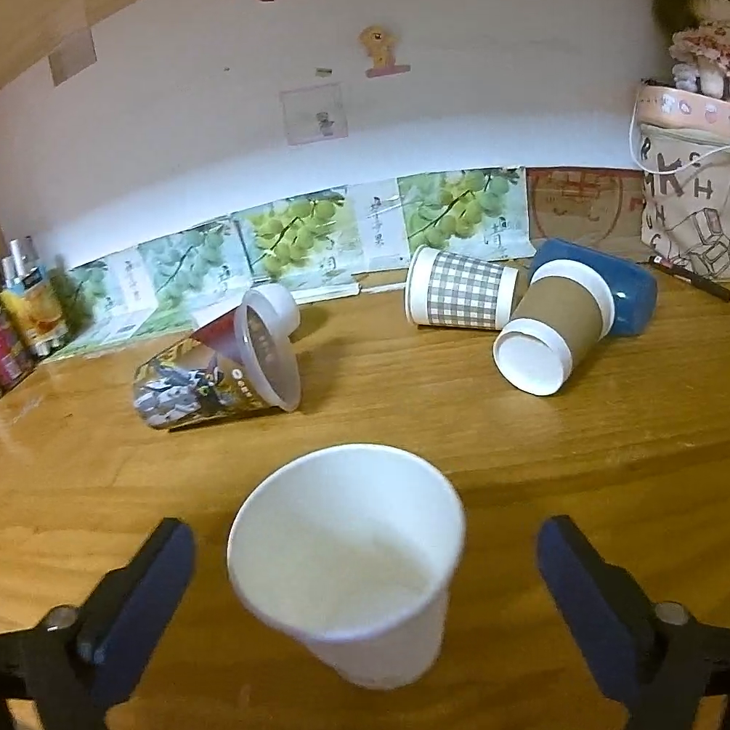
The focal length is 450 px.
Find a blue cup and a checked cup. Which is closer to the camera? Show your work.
Blue cup: pixel (615, 289), depth ≈ 30.3 cm
Checked cup: pixel (460, 296), depth ≈ 33.9 cm
Depths: 30.3 < 33.9
Answer: blue cup
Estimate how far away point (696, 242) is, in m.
0.37
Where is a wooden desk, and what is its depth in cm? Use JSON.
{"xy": [651, 464], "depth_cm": 22.2}
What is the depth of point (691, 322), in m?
0.33
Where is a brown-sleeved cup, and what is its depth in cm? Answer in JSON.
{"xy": [549, 332], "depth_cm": 26.1}
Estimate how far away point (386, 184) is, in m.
0.50
